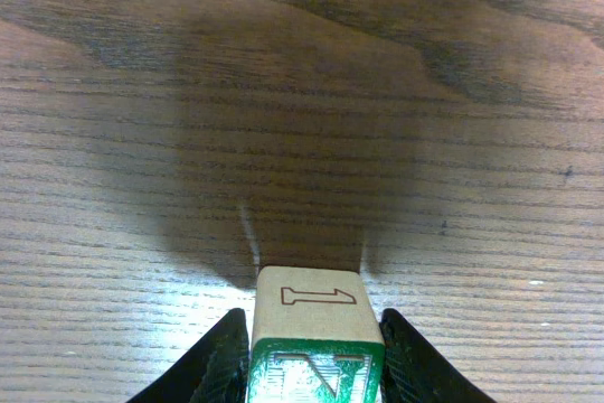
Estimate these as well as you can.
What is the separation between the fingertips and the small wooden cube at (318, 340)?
0.8 inches

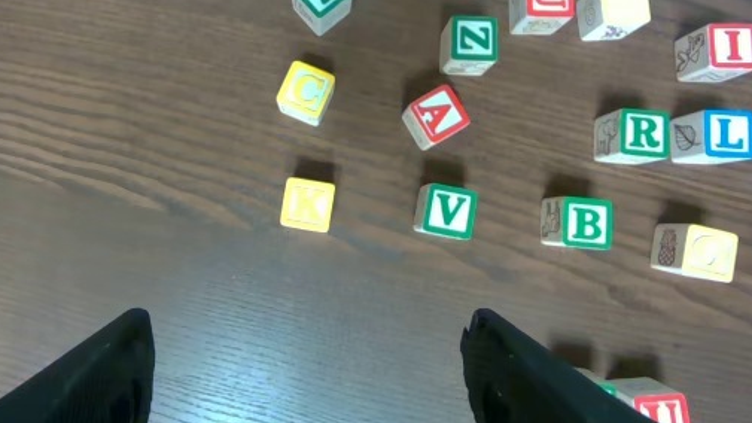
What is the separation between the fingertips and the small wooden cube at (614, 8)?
12.6 inches

